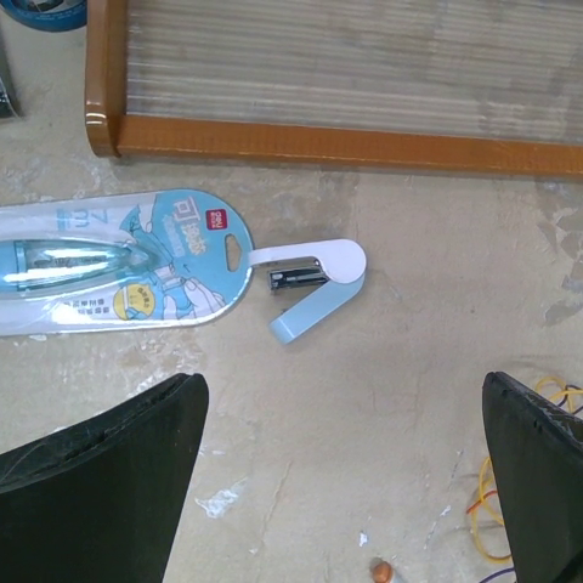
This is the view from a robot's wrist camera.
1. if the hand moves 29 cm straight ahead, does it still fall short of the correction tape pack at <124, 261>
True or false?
False
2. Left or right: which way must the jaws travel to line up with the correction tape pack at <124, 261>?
left
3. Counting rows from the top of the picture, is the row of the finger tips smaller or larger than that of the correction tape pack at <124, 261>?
Larger
